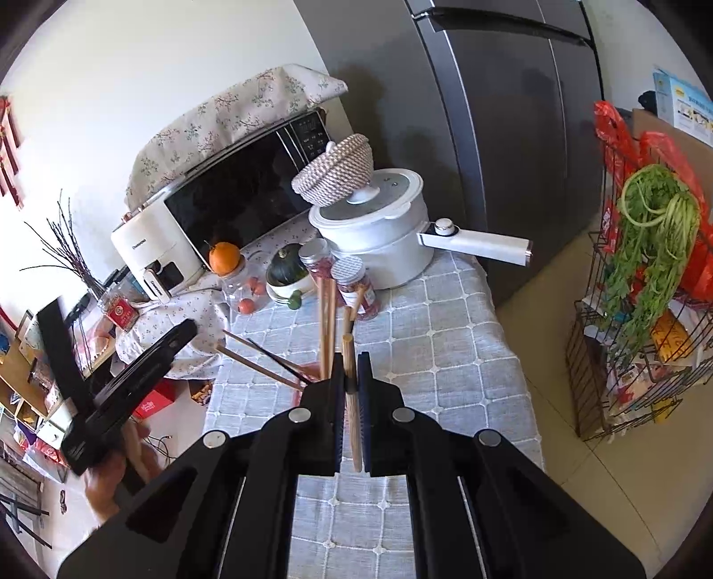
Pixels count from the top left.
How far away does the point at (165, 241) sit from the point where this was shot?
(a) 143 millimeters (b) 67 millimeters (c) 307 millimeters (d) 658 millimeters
d
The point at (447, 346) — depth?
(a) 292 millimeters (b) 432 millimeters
b
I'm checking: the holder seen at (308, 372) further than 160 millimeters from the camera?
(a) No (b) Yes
b
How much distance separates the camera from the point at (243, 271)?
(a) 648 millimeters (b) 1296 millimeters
a
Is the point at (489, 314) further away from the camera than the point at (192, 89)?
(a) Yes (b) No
b
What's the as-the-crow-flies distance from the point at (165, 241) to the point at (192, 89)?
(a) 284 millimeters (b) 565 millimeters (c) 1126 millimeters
b
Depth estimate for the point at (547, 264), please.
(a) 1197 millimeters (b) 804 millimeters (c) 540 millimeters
b
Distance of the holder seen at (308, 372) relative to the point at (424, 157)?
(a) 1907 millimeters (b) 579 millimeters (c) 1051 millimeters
b
